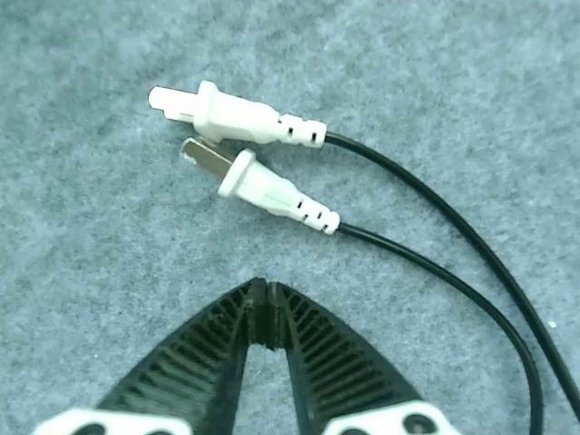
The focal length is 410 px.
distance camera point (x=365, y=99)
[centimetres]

approximately 13.1 cm

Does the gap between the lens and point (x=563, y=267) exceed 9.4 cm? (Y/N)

Y

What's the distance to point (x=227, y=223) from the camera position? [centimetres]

approximately 13.8 cm

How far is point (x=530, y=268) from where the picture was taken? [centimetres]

approximately 13.0 cm

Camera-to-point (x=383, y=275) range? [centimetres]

approximately 13.5 cm

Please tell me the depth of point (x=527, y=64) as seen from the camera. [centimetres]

approximately 12.5 cm

